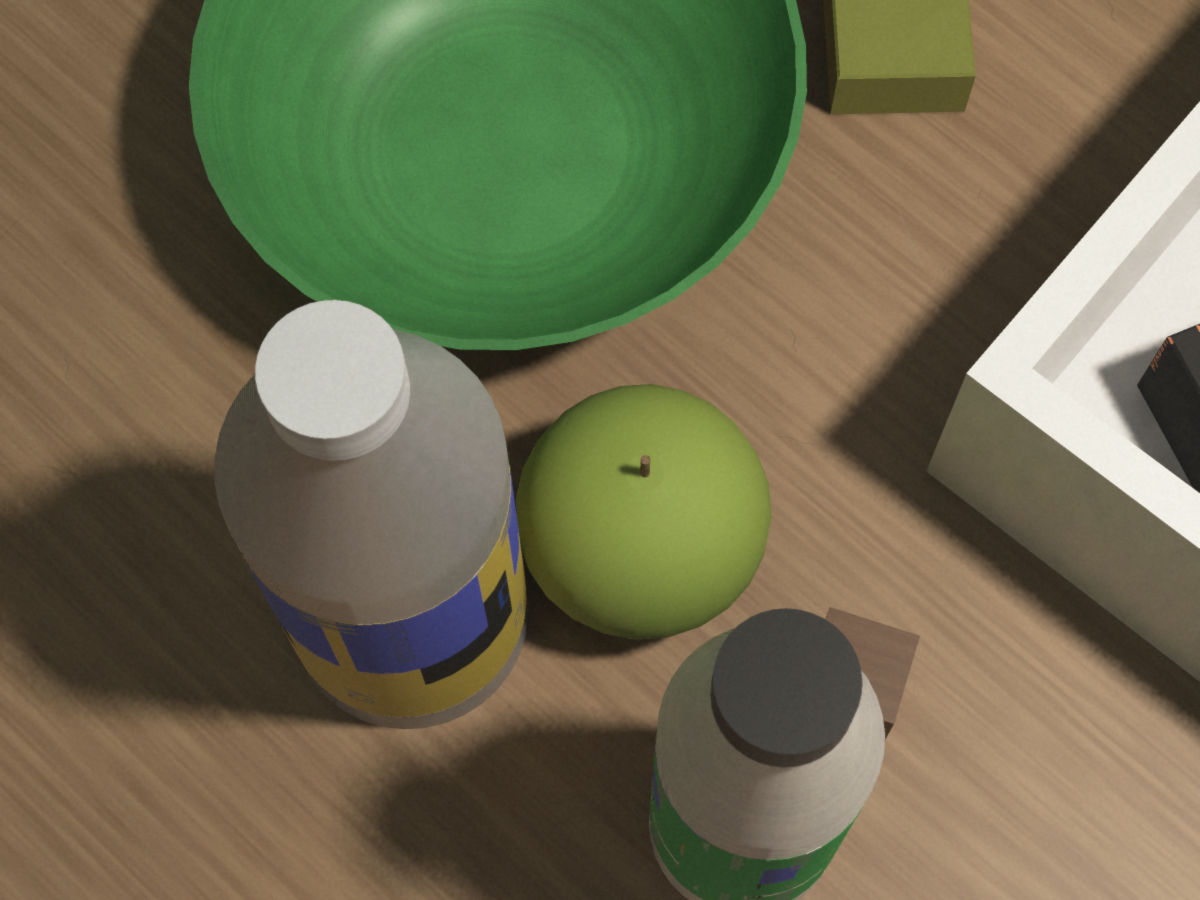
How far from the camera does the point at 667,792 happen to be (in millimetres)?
482

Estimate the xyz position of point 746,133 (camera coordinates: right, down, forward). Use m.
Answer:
(0.043, -0.092, 0.621)

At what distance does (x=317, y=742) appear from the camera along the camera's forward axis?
0.589 m

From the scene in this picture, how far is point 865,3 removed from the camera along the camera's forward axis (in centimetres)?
64.1

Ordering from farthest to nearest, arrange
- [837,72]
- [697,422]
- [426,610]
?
[837,72] > [697,422] > [426,610]

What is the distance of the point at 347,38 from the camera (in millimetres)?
650

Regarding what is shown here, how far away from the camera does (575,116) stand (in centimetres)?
65.0

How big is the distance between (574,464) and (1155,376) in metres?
0.173

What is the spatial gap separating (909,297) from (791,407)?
0.164 feet

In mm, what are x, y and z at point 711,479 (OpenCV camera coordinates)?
(29, 8, 551)

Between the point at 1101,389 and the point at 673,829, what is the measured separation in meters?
0.202

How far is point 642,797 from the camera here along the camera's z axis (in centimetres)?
58.3

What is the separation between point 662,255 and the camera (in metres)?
0.617

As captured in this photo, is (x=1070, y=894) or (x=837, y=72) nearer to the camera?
(x=1070, y=894)

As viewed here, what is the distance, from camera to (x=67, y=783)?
1.920 feet

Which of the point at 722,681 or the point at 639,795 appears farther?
the point at 639,795

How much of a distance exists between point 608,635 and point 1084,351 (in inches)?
6.41
